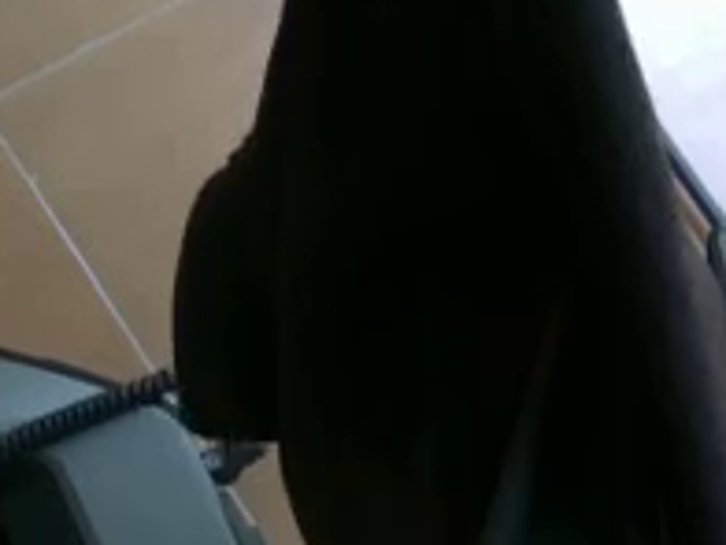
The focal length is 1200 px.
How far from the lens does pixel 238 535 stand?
992mm

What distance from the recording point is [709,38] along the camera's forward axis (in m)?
1.396

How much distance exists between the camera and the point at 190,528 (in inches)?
38.40

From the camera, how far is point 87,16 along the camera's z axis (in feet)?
4.524

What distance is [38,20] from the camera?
4.516 ft
